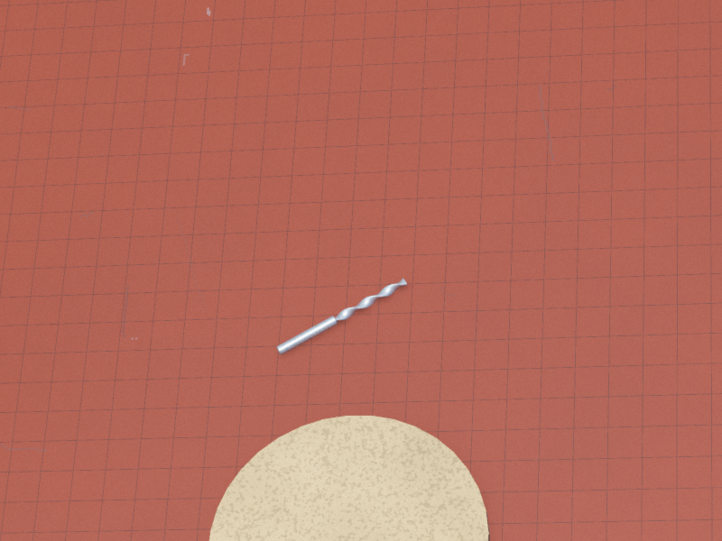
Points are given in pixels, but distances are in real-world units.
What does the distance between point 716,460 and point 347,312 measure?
145 mm

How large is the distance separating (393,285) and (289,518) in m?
0.097

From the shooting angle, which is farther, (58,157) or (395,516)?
(58,157)

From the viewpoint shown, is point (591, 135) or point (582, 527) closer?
point (582, 527)

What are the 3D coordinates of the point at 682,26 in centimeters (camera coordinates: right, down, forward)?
(12.0, -9.1, 108.4)

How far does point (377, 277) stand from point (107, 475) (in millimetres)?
121

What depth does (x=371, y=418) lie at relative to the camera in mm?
1021

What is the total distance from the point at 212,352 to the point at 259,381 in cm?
2.2

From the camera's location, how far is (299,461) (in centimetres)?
101.8

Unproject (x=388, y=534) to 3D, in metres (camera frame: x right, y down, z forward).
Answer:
(0.009, 0.091, 0.998)

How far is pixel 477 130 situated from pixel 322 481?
0.498 ft

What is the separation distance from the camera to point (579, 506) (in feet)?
3.266

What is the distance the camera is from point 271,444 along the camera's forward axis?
1023mm

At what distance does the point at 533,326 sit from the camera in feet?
3.387

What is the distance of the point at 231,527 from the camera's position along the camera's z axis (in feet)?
3.312

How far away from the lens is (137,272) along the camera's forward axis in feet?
3.515

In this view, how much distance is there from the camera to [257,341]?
1.049 meters

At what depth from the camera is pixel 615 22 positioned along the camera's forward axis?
1.089m

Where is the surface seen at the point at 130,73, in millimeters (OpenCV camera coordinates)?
(-89, -76, 1116)

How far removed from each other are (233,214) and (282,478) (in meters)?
0.114

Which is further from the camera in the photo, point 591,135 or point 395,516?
point 591,135
